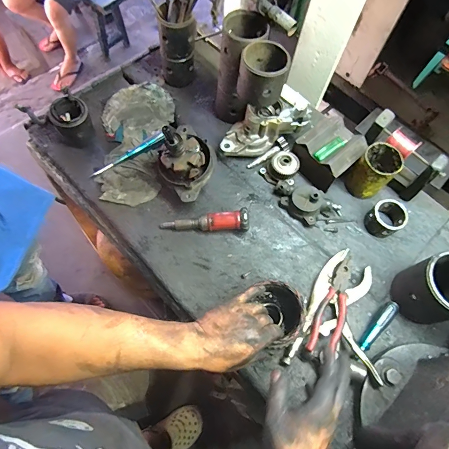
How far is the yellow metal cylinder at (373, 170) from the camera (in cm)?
72.4
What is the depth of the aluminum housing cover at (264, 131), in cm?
75.8
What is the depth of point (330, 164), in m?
0.709
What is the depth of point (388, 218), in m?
0.692
